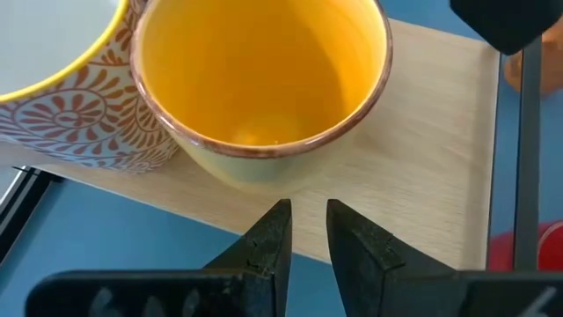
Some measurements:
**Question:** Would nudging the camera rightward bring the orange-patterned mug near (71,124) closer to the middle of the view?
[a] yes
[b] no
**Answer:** [b]

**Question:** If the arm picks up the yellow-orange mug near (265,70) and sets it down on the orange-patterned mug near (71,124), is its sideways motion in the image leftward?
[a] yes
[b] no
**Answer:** [a]

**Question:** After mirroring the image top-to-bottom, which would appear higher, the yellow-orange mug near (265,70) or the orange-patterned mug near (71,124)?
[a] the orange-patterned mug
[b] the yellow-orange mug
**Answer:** [a]

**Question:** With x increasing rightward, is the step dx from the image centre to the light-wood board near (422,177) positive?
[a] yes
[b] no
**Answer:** [a]

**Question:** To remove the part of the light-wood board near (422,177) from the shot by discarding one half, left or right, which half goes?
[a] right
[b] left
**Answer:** [a]

